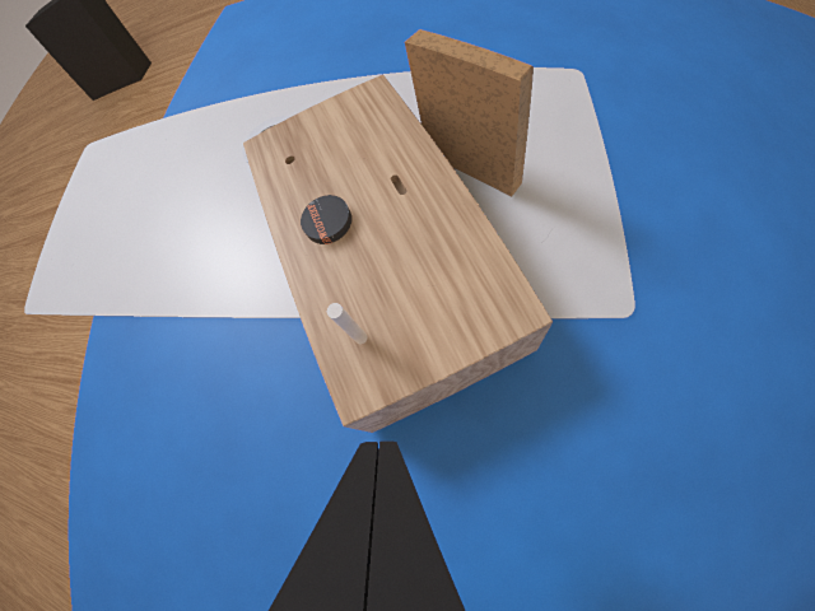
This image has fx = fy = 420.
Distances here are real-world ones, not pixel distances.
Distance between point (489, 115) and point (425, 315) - 11cm
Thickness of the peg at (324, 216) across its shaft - 3cm
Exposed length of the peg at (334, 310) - 4cm
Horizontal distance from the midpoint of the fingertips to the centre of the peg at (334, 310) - 5cm
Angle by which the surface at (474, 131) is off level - 90 deg
